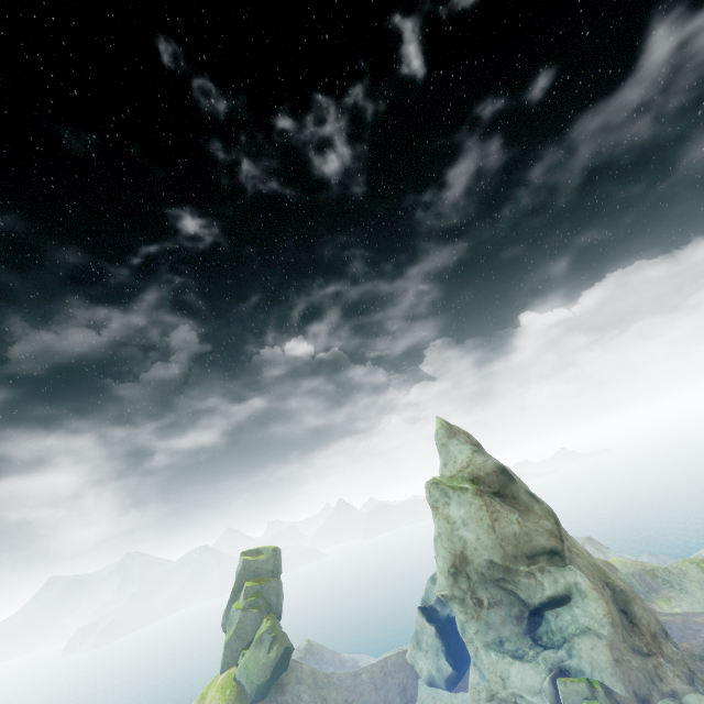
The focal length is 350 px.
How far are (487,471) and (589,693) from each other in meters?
17.0

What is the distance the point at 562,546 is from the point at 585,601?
14.7ft

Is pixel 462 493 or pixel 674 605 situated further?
pixel 674 605

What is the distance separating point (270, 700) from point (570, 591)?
4064 centimetres

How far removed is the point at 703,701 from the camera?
2325 centimetres

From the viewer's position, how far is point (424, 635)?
46.9 m

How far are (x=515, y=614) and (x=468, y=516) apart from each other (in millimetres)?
8414

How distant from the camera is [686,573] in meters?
49.0

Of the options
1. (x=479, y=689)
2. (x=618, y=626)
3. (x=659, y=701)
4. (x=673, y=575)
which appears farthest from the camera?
(x=673, y=575)

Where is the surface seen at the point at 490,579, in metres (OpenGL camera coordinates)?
(12.73, -20.95, -32.47)

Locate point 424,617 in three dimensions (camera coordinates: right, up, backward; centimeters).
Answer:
(975, -3594, -4762)

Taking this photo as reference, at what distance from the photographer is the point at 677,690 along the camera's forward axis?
79.1 feet

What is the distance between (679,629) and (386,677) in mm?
35585

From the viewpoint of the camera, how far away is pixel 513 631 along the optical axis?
3045 centimetres

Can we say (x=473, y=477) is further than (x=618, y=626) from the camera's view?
Yes

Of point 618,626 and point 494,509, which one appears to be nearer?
point 618,626

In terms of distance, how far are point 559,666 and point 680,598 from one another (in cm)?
3556

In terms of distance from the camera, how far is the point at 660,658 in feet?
85.3

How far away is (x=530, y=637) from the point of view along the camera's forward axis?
2986 cm

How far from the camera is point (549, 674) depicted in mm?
26203

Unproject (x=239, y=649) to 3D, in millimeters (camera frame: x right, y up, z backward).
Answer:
(-15956, -42107, -49812)

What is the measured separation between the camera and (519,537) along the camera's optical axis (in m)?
32.8

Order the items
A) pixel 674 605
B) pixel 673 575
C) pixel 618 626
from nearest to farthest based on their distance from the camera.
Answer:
pixel 618 626 → pixel 674 605 → pixel 673 575
